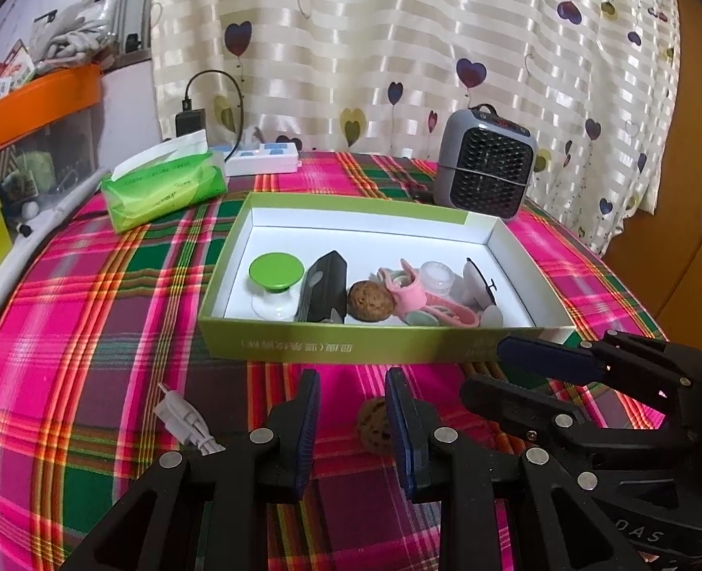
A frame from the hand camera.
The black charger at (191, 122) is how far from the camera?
roughly 32.4 cm
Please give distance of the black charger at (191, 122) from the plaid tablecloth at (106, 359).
roughly 32.7 cm
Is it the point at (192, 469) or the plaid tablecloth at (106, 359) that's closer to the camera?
the point at (192, 469)
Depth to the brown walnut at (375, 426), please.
roughly 12.1 cm
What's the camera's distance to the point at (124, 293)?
roughly 18.6 cm
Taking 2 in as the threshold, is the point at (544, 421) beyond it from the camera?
yes
